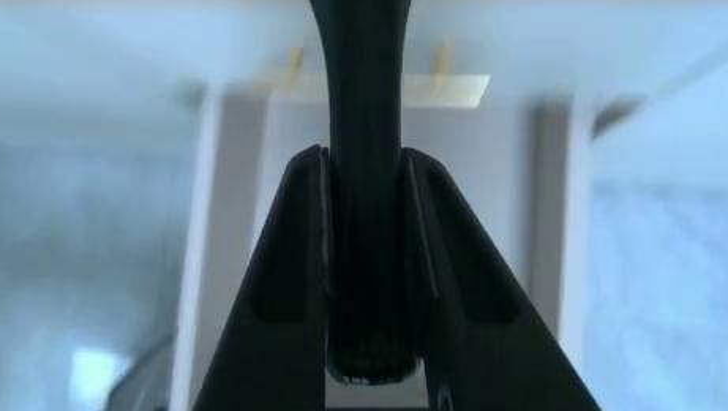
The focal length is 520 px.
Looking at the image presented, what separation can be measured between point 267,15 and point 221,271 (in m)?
0.33

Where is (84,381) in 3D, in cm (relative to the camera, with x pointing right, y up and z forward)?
(-63.0, -39.8, 112.9)

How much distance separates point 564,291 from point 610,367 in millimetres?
580

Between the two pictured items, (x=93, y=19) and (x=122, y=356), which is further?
(x=122, y=356)

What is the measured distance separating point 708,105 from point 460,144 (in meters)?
0.26

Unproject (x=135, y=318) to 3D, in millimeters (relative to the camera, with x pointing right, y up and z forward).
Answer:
(-503, -249, 1105)

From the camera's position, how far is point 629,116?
439 millimetres

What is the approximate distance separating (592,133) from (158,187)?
893 mm

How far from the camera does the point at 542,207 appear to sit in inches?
22.13

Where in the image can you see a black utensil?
(360, 54)

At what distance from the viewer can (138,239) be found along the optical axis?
1.11 meters

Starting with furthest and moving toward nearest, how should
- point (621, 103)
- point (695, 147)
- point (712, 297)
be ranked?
point (712, 297), point (695, 147), point (621, 103)

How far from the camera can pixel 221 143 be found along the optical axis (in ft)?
1.61

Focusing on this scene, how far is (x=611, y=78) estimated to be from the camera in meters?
0.34

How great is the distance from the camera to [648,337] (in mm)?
933

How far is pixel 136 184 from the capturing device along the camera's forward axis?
1103 millimetres

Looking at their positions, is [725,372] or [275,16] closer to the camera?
[275,16]

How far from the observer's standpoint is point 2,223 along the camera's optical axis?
1141 millimetres
